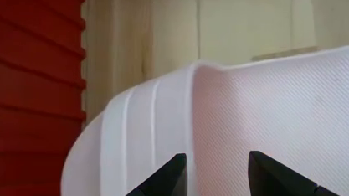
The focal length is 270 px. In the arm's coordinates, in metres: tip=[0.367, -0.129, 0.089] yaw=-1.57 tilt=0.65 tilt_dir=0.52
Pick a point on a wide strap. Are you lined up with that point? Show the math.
Wide strap: pixel (327, 108)
Spot straight below the gripper: (240, 167)
Gap right in the picture ≈ 0.047 m
Gap up in the picture ≈ 0.030 m
Picture right, in the arm's axes = (cos(yaw), sin(yaw)) = (cos(-1.57), sin(-1.57)) = (0.001, -1.000)
Picture up, in the arm's axes = (-sin(yaw), cos(yaw)) = (1.000, 0.001)
Move = gap right × picture right + gap up × picture up = 0.047 × (0.001, -1.000) + 0.030 × (1.000, 0.001) = (0.030, -0.047) m
New position = tip + move = (0.367, -0.129) + (0.030, -0.047) = (0.397, -0.176) m
Distance to move = √(0.030² + (-0.047)²) = 0.056 m
Lined up (within 0.02 m)? 0.056 ≥ 0.02, so no
